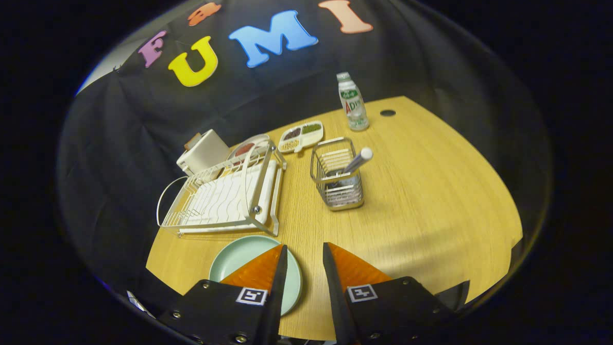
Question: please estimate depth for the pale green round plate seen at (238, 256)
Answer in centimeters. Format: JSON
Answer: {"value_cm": 27.2}

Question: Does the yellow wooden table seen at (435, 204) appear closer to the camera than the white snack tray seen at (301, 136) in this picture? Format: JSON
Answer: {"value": true}

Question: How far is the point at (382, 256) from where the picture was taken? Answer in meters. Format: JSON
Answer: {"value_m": 0.191}

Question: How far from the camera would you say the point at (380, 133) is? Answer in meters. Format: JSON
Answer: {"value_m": 0.436}

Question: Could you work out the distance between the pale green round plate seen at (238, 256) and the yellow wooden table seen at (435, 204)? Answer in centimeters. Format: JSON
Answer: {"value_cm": 37.5}

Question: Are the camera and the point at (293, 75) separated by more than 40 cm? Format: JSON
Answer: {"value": true}

